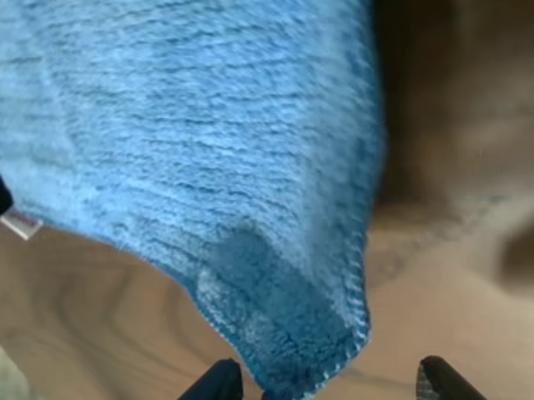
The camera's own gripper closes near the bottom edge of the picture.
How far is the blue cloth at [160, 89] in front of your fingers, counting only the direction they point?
6.6 cm
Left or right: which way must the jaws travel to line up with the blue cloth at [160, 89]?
left
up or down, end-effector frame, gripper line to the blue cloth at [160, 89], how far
5.0 cm up
